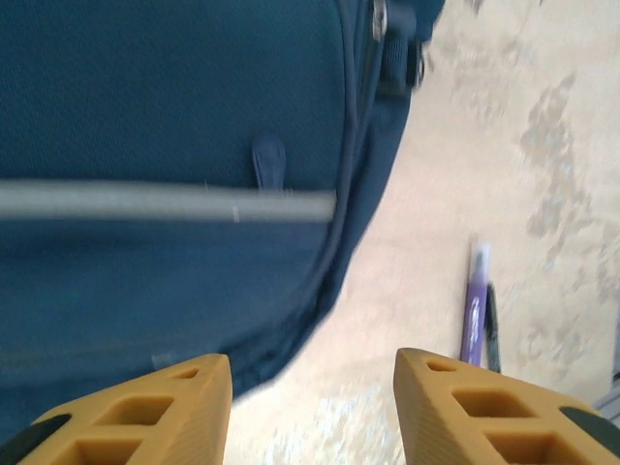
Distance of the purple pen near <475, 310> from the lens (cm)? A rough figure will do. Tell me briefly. 33 centimetres, roughly.
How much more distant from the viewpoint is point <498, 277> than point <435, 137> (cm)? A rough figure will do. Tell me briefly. 6 centimetres, approximately.
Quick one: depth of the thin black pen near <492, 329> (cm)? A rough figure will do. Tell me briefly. Roughly 35 centimetres from the viewpoint.
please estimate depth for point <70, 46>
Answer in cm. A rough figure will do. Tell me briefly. It's about 12 centimetres away.
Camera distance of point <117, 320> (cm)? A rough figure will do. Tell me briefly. 14 centimetres, roughly.
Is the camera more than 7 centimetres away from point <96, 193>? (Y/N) Y
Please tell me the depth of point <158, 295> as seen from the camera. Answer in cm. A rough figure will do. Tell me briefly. Depth: 14 centimetres.
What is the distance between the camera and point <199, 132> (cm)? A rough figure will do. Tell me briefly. Around 14 centimetres.
